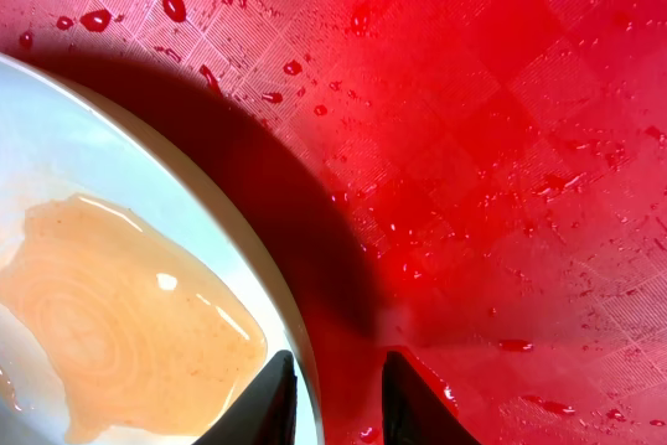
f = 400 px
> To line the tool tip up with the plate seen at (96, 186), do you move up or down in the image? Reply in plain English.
Up, in the camera frame.
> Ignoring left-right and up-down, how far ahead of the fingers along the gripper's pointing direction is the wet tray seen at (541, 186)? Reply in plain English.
Approximately 6 millimetres.
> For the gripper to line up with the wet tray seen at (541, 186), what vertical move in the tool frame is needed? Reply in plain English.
Moving 44 millimetres up aligns it.
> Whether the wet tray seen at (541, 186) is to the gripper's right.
yep
